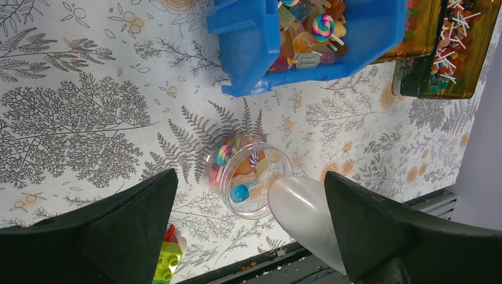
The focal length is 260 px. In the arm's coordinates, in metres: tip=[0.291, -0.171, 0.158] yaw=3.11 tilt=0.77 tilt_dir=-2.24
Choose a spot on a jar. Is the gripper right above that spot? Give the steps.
Jar: at (246, 164)
Going straight down, the gripper lands at: (180, 129)
Gap right in the image: about 0.060 m
Gap up in the image: about -0.038 m
Image right, in the arm's axes = (cos(yaw), sin(yaw)) = (cos(3.11), sin(3.11)) = (-1.000, 0.032)
Image up, in the arm's axes = (-sin(yaw), cos(yaw)) = (-0.032, -1.000)
Move = gap right * image right + gap up * image up = 0.060 * (-1.000, 0.032) + (-0.038) * (-0.032, -1.000) = (-0.059, 0.040) m
New position = tip + move = (0.291, -0.171) + (-0.059, 0.040) = (0.232, -0.131) m
Distance to move = sqrt((-0.059)^2 + 0.040^2) = 0.071 m
Lined up (within 0.02 m)? 0.071 >= 0.02, so no
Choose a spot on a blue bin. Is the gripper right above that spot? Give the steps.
Blue bin: at (243, 21)
Going straight down, the gripper lands at: (180, 129)
Gap right in the image: about 0.026 m
Gap up in the image: about 0.095 m
Image right, in the arm's axes = (cos(yaw), sin(yaw)) = (cos(3.11), sin(3.11)) = (-1.000, 0.032)
Image up, in the arm's axes = (-sin(yaw), cos(yaw)) = (-0.032, -1.000)
Move = gap right * image right + gap up * image up = 0.026 * (-1.000, 0.032) + 0.095 * (-0.032, -1.000) = (-0.029, -0.094) m
New position = tip + move = (0.291, -0.171) + (-0.029, -0.094) = (0.262, -0.265) m
Distance to move = sqrt((-0.029)^2 + (-0.094)^2) = 0.098 m
Lined up (within 0.02 m)? 0.098 >= 0.02, so no
